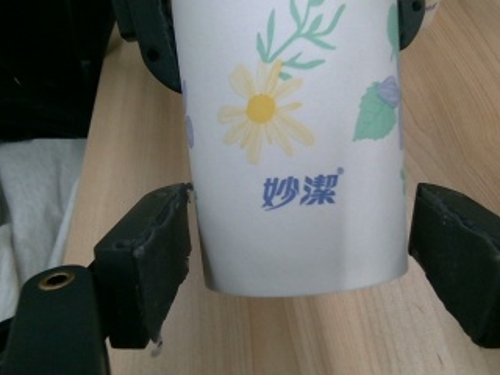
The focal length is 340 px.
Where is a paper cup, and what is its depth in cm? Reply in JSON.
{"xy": [288, 63], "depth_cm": 7.4}
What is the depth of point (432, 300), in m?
0.179
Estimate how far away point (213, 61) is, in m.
0.092
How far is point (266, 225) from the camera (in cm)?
9.3
